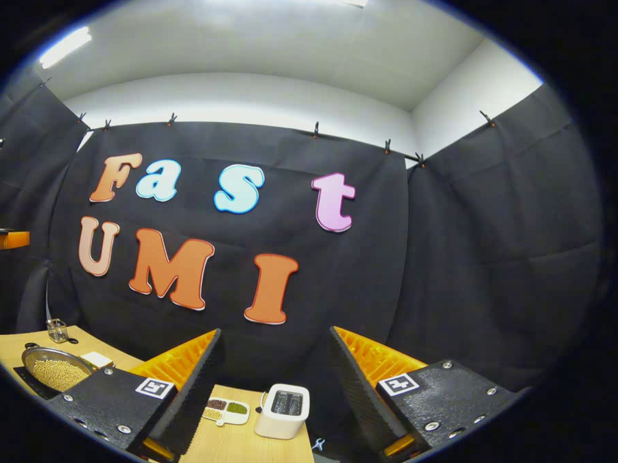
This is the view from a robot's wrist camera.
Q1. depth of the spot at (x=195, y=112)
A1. The depth is 156.6 centimeters.

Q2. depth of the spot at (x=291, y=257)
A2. The depth is 78.0 centimeters.

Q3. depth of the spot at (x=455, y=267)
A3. The depth is 70.6 centimeters.

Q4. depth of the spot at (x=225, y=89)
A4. The depth is 162.2 centimeters.

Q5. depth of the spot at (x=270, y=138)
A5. The depth is 89.1 centimeters.

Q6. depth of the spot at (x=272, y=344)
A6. The depth is 69.6 centimeters.

